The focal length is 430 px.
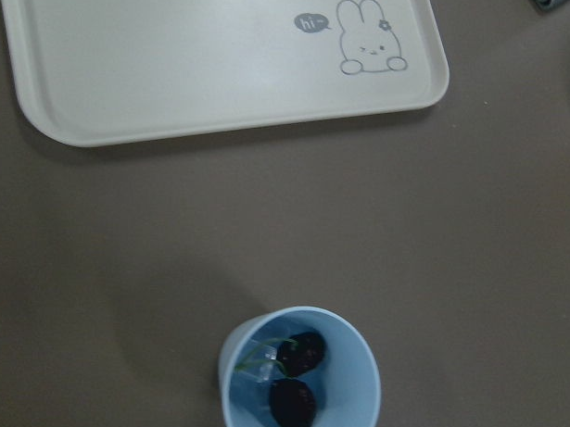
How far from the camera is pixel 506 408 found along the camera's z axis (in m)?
0.32

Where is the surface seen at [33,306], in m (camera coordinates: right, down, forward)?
(-0.141, 0.052, 0.241)

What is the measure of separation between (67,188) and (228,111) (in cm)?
11.3

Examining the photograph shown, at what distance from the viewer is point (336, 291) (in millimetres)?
297

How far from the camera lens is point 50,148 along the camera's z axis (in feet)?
0.85

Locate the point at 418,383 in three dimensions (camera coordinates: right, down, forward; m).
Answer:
(0.094, 0.120, 0.302)

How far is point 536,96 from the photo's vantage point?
384 millimetres

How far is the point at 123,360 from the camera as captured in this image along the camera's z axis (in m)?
0.25

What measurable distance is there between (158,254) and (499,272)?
258 millimetres

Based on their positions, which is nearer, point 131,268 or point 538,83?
point 131,268

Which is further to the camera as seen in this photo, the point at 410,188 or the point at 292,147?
the point at 410,188

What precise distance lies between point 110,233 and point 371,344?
0.19m

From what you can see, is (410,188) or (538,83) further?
(538,83)

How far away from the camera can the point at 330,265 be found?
0.30m

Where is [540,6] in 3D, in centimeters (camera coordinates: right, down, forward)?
(24.1, -19.6, 40.4)

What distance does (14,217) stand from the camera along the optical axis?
0.807 feet

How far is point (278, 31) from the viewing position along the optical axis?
0.32 m

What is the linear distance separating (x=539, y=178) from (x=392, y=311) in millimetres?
185

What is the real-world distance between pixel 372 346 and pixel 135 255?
0.17 metres

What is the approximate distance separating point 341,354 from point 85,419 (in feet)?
0.48

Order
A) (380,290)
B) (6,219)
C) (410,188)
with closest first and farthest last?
(6,219) < (380,290) < (410,188)

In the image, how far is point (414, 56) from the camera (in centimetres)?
34.9

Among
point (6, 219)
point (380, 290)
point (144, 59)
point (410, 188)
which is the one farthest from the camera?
point (410, 188)
